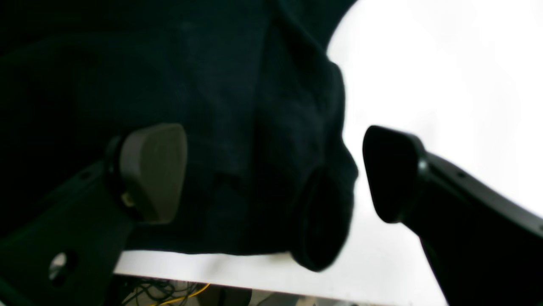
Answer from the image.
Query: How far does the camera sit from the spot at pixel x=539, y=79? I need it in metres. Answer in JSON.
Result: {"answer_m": 0.215}
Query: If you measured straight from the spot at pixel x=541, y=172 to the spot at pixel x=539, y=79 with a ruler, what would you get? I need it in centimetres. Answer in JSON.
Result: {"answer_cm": 8.8}
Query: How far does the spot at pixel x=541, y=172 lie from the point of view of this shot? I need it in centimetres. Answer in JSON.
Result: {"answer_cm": 21.5}
